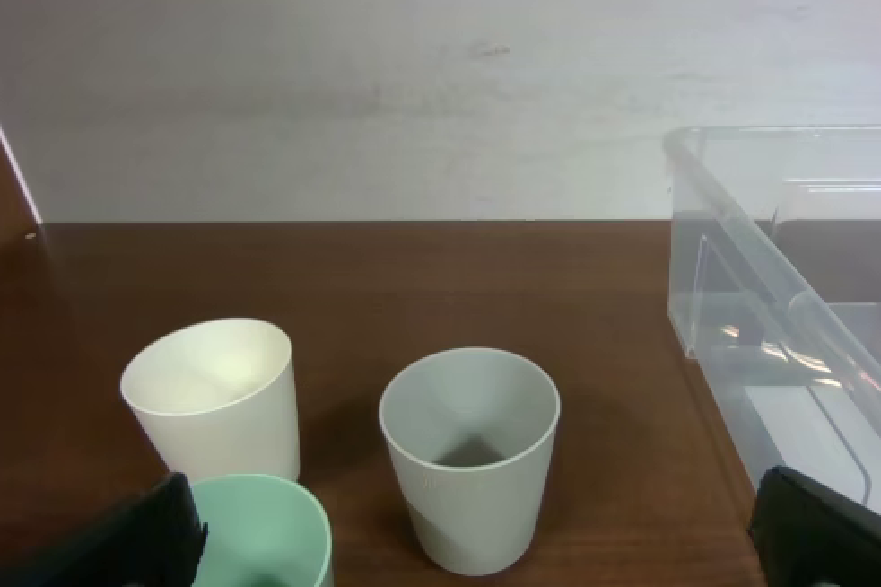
1. Compared to the green cup located at <268, 557>, does the grey cup located at <471, 403> lie to the left or the right in this wrist-camera image?
[A] left
[B] right
B
2. In the image, going from the grey cup located at <471, 403> to the green cup located at <268, 557>, is the direction up or down?
[A] up
[B] down
B
3. Does pushing the gripper 40 mm ahead make its fingertips undershoot the green cup located at <268, 557>?
[A] No
[B] Yes
B
